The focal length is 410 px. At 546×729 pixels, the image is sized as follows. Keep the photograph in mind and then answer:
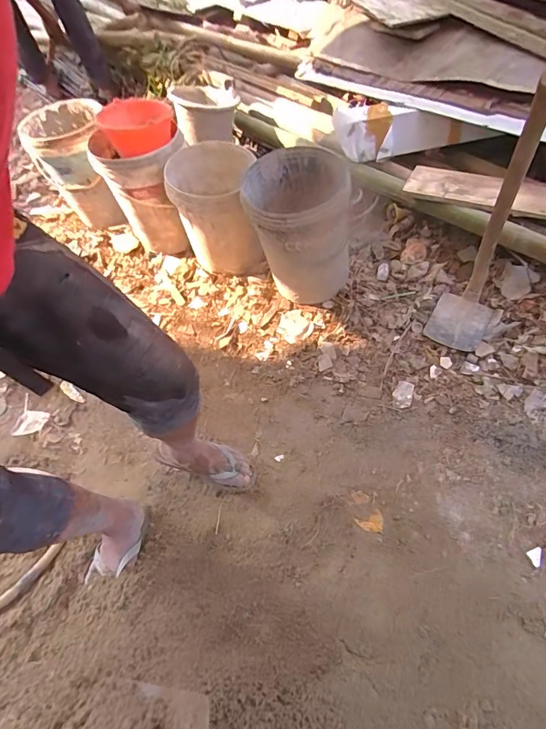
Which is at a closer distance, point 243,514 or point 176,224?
point 243,514

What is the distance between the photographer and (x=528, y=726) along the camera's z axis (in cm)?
62.0

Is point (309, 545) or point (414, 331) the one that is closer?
point (309, 545)

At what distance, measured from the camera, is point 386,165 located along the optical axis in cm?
150.8

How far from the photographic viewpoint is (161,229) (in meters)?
1.569

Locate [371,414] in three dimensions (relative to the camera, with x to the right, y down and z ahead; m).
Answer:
(0.291, 0.152, 1.146)

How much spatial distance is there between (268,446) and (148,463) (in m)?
0.343

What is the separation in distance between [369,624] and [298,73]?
1947 millimetres

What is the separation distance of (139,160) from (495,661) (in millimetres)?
1639

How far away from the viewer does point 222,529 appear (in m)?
1.009

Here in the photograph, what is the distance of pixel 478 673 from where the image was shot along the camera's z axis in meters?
0.696

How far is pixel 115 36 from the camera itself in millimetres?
2282

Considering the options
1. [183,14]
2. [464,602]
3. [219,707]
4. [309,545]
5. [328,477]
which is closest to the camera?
[219,707]

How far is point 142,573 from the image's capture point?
90.3cm

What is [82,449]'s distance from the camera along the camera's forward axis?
1.268 metres

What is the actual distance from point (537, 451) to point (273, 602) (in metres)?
0.765

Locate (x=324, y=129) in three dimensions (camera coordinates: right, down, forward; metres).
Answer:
(0.226, -0.922, 1.694)

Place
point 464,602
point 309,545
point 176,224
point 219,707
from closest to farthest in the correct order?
point 219,707 < point 464,602 < point 309,545 < point 176,224

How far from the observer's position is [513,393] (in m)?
1.094

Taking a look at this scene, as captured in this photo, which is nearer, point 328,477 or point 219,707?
point 219,707

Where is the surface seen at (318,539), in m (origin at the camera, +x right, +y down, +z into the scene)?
(0.116, 0.429, 0.956)

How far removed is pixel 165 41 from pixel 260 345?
1658 mm

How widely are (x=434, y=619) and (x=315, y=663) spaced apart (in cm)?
26.1
